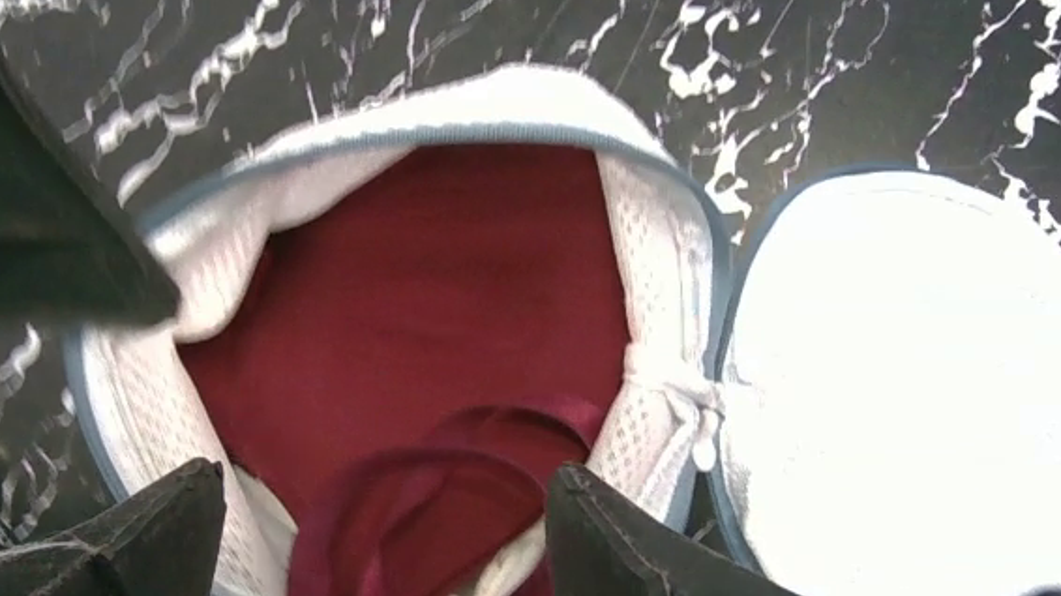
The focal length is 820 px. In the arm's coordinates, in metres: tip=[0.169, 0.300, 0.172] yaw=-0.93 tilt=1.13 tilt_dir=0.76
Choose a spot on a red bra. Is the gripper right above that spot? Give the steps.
Red bra: at (432, 340)
Where the gripper would land: (450, 509)
Offset right in the image ~ -0.006 m
Offset up in the image ~ 0.049 m
Image right, in the arm's axes = (cos(yaw), sin(yaw)) = (cos(-0.93), sin(-0.93)) = (0.598, -0.802)
Image up, in the arm's axes = (-sin(yaw), cos(yaw)) = (0.802, 0.598)
Move = offset right * image right + offset up * image up = -0.006 * (0.598, -0.802) + 0.049 * (0.802, 0.598) = (0.036, 0.034) m
Goal = tip + move = (0.169, 0.300) + (0.036, 0.034) = (0.205, 0.334) m
Length of the move = sqrt(0.036**2 + 0.034**2) = 0.050 m
Lined up (within 0.02 m)? 0.050 >= 0.02, so no
